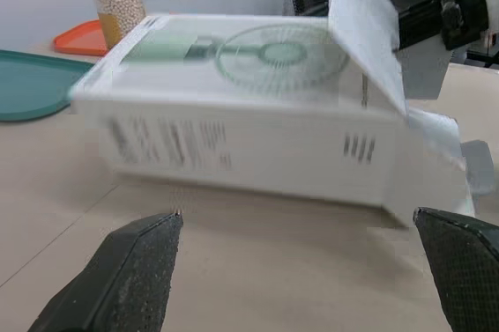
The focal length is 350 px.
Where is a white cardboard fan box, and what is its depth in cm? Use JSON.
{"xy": [253, 102], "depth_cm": 24.6}
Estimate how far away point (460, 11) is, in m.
0.24
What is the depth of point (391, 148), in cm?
24.2
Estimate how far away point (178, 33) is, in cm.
32.0
